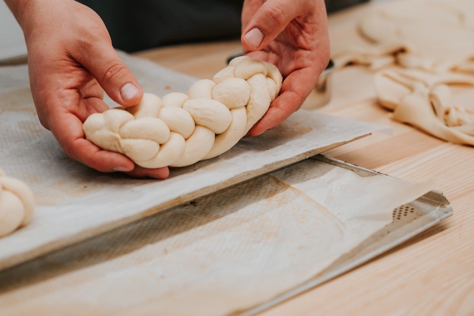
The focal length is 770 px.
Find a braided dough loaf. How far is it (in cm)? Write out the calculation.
Position in the image: (189, 117)
Opposite edges: (99, 146), (281, 82)
Size in pixels = √((281 − 99)² + (146 − 82)²) = 193 px
Real size ≈ 18.5 cm
Depth = focal length × real size / size in pixels = 770 × 18.5 / 193 = 73.8 cm
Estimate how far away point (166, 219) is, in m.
0.705
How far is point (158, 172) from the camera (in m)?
0.717
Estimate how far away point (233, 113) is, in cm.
75.8
